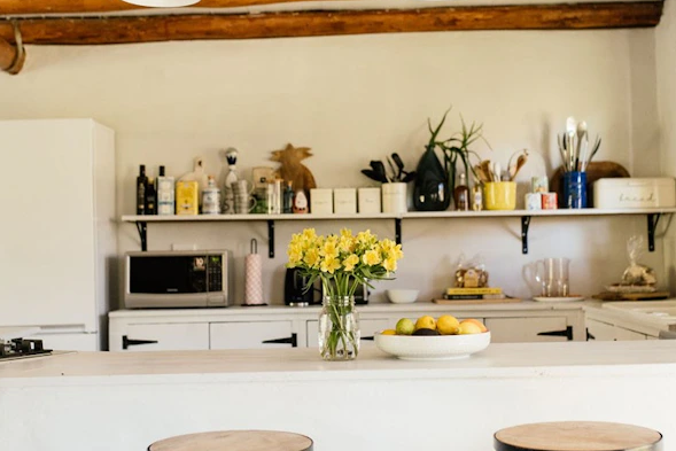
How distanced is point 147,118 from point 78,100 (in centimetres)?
40

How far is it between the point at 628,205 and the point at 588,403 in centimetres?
269

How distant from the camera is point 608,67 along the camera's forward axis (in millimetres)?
5087

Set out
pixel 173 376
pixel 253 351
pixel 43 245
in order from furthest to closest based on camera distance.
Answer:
pixel 43 245, pixel 253 351, pixel 173 376

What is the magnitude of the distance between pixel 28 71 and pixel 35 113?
0.76 feet

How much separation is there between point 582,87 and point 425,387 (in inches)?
126

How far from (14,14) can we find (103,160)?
0.84 meters

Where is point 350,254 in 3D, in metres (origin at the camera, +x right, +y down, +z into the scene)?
(0.03, 0.07, 2.43)

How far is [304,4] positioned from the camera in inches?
195

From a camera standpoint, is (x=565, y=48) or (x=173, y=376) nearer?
(x=173, y=376)

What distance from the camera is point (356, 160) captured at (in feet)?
16.9

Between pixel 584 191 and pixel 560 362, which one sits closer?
pixel 560 362

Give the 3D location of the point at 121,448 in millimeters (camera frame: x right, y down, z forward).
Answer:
(-533, 547, 2318)

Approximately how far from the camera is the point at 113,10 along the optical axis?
4.70m

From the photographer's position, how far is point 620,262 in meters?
5.07

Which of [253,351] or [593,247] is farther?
[593,247]

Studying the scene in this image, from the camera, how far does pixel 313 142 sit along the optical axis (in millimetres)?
5143

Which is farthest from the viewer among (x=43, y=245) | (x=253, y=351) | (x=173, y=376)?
(x=43, y=245)

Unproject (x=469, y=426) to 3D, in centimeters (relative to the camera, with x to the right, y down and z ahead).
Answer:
(33, 50, 233)

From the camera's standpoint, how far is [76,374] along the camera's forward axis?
230cm

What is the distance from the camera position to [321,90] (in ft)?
16.8

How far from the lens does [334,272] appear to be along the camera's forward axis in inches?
95.9

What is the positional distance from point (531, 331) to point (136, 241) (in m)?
2.17
